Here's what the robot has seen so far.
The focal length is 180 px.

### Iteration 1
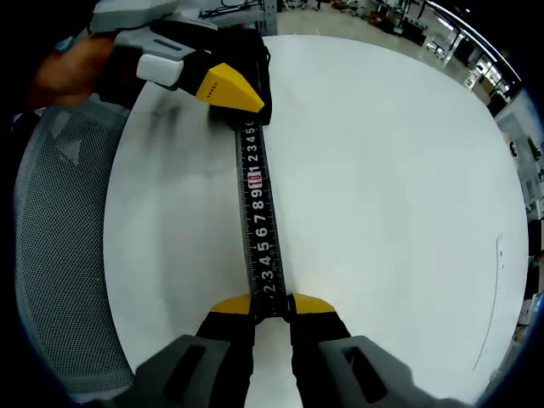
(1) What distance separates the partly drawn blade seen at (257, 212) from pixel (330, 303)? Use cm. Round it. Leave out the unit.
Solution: 9

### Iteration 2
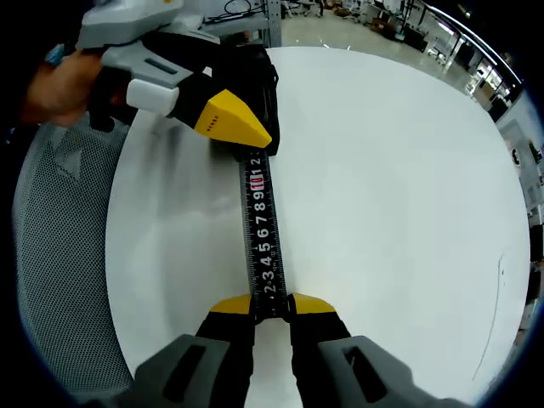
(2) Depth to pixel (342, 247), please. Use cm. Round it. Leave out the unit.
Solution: 13
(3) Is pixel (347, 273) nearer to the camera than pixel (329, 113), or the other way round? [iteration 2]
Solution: pixel (347, 273)

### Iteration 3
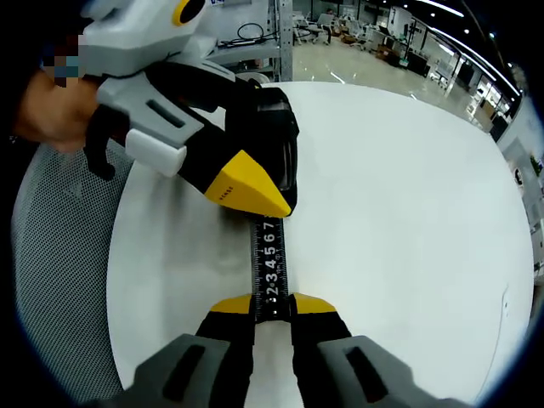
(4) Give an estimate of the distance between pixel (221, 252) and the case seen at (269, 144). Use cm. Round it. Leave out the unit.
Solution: 9
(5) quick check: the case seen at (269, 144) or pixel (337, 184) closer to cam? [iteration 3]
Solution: case seen at (269, 144)
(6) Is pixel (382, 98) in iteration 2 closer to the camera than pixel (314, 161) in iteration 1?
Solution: Nope.
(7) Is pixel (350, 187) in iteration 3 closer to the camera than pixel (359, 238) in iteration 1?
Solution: Nope.
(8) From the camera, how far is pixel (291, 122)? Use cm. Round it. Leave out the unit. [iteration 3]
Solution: 10
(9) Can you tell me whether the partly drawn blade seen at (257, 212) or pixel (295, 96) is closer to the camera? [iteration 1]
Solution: partly drawn blade seen at (257, 212)
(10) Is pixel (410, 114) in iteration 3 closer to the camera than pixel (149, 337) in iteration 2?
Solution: Nope.
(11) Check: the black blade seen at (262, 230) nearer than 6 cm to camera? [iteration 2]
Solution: Nope.
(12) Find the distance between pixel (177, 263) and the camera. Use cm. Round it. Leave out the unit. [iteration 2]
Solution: 13
